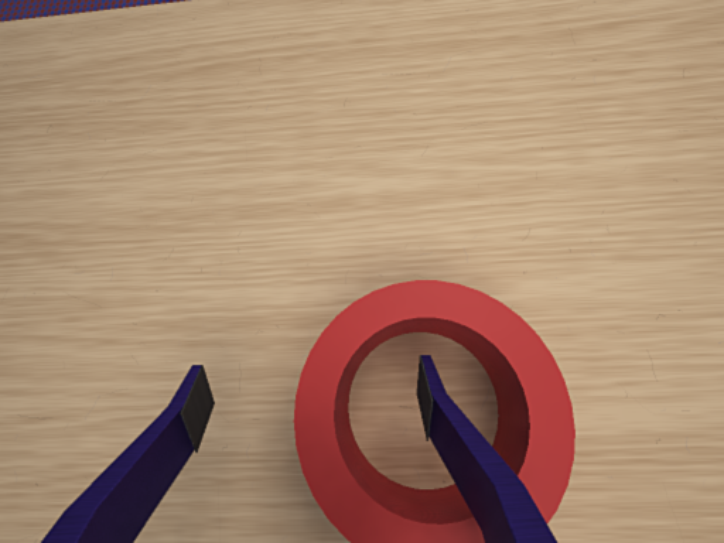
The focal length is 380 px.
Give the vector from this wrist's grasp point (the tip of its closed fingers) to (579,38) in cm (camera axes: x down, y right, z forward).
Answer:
(-20.1, 16.5, 8.8)

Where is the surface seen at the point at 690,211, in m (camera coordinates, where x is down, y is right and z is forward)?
(-0.034, 0.183, 0.210)

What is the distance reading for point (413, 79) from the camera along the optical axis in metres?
0.253

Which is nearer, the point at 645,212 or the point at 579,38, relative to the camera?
the point at 645,212

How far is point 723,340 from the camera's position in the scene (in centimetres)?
19.0

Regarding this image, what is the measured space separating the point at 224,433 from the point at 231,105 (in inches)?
8.29

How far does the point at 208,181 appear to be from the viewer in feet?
0.802

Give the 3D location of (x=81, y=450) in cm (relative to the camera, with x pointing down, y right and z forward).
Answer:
(9.6, -15.1, 20.3)

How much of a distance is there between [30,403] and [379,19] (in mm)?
330

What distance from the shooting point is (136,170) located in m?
0.252

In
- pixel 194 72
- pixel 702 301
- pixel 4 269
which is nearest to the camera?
pixel 702 301

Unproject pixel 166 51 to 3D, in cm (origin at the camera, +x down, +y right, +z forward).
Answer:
(-16.4, -14.6, 28.1)

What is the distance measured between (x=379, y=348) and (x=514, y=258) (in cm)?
9.1

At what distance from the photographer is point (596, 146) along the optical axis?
0.227 metres

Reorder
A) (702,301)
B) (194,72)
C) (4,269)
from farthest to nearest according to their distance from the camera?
(194,72)
(4,269)
(702,301)

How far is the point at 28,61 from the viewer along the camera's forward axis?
0.291m

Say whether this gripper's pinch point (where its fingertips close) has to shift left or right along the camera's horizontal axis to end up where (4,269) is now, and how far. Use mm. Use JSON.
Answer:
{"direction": "left", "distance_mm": 207}

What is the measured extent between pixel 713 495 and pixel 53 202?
1.321 ft

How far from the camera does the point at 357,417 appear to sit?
195mm

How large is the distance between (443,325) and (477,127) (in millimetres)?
137

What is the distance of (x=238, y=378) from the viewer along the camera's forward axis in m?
0.206

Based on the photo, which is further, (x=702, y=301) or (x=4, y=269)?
(x=4, y=269)

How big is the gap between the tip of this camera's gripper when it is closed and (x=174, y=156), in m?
0.186

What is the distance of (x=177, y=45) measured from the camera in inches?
11.08

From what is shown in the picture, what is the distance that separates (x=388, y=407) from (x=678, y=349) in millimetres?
150
